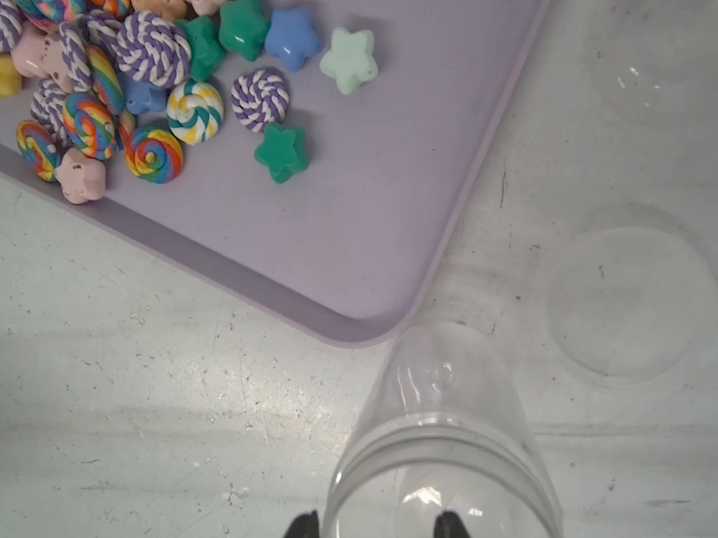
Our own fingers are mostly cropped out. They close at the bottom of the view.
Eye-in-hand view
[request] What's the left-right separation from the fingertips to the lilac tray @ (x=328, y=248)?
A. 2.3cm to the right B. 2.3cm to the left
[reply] B
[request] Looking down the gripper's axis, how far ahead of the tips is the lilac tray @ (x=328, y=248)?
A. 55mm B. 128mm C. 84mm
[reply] B
